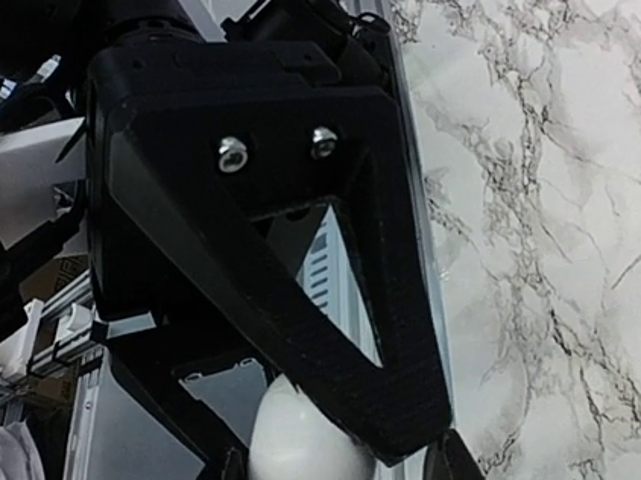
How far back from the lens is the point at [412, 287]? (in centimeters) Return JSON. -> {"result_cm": 9.9}
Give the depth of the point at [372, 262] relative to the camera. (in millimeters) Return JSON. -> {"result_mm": 102}
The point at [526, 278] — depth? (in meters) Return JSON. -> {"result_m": 0.302}
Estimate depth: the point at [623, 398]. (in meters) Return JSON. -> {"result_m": 0.231}
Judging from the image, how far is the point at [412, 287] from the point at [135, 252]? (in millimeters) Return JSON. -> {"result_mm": 77}
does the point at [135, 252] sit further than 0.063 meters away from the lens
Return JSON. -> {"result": true}
